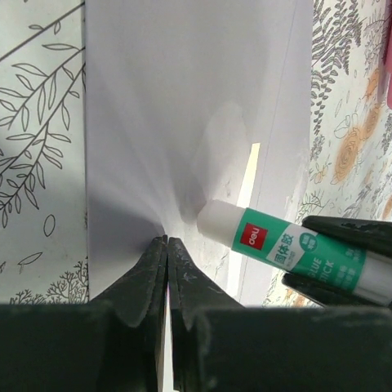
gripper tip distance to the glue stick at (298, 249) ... 53 mm.
